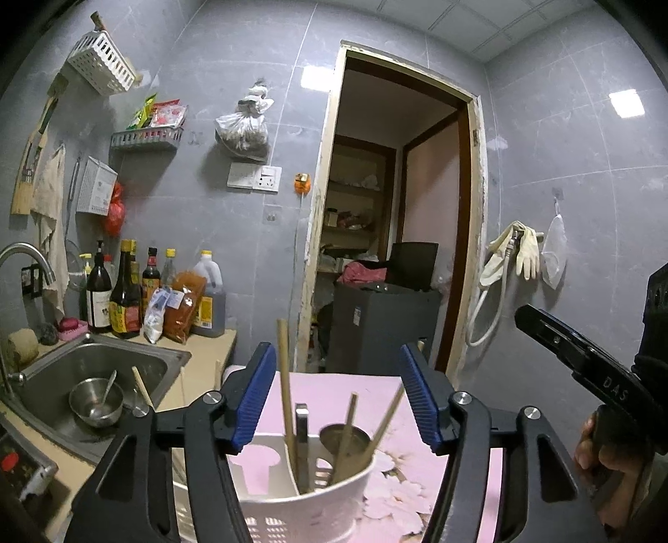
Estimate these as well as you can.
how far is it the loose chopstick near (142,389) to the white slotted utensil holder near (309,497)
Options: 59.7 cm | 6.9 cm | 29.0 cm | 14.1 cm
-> 14.1 cm
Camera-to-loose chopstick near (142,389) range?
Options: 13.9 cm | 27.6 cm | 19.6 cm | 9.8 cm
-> 13.9 cm
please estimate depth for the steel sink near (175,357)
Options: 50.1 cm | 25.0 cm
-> 50.1 cm
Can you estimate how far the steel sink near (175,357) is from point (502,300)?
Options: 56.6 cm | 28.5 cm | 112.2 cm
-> 112.2 cm
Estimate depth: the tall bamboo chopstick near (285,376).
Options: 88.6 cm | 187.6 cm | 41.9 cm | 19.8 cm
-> 19.8 cm
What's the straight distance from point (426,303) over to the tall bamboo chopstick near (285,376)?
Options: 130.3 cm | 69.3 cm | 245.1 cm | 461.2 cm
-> 130.3 cm
